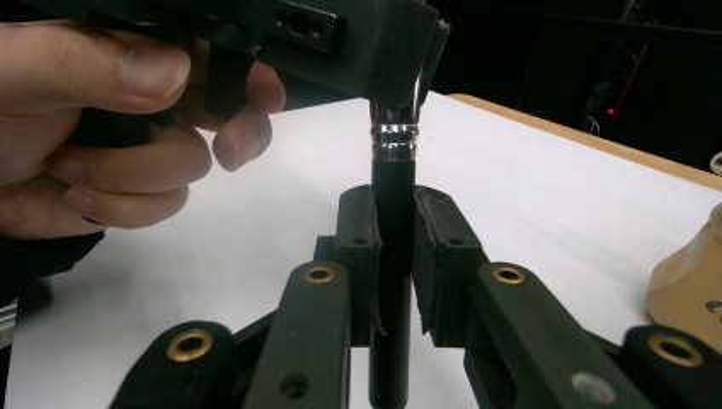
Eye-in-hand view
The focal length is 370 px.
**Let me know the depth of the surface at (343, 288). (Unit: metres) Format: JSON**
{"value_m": 0.064}

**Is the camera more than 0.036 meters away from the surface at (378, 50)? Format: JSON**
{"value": true}

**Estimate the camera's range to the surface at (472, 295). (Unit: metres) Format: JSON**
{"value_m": 0.071}

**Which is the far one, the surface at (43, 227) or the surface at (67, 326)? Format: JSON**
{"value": "surface at (67, 326)"}

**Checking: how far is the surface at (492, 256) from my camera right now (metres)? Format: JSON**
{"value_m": 0.244}

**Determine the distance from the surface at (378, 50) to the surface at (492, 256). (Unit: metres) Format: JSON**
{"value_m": 0.199}

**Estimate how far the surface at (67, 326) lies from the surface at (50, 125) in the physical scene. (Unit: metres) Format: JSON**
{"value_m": 0.121}

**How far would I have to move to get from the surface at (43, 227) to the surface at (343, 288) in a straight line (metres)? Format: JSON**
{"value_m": 0.142}

